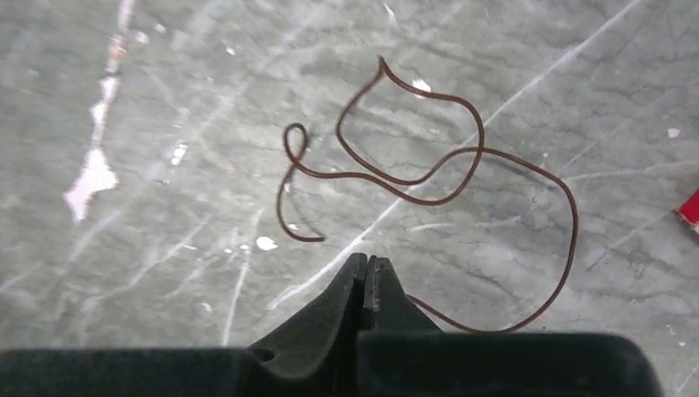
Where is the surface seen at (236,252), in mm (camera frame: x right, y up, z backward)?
(-50, -24, -221)

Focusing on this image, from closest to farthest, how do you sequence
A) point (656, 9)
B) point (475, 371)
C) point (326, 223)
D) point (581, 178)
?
1. point (475, 371)
2. point (656, 9)
3. point (581, 178)
4. point (326, 223)

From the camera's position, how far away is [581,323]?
20.4 centimetres

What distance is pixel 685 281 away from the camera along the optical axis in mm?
190

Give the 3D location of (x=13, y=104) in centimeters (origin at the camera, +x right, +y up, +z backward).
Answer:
(-14.2, 4.0, -21.6)

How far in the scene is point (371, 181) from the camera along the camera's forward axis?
20.0 centimetres

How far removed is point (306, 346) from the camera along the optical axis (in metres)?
0.079

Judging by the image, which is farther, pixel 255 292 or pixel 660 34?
pixel 255 292

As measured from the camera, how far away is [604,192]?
0.606 ft

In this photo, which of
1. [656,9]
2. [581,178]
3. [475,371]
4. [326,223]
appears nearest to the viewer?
[475,371]

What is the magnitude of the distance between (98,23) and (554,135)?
18.4 cm

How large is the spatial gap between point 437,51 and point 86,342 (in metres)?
0.221

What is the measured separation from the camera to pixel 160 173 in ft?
0.706

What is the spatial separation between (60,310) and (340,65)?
0.185 m

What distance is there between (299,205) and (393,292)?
0.353 ft

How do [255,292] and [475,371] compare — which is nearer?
[475,371]

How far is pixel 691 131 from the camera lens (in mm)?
172

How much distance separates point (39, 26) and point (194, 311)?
0.136 metres

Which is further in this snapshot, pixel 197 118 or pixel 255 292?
pixel 255 292

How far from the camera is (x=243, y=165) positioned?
0.680 feet

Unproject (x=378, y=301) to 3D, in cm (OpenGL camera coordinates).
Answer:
(0.6, -2.2, -10.1)

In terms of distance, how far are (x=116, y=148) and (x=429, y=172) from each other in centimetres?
13.4

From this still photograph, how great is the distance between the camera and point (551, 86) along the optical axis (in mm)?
176
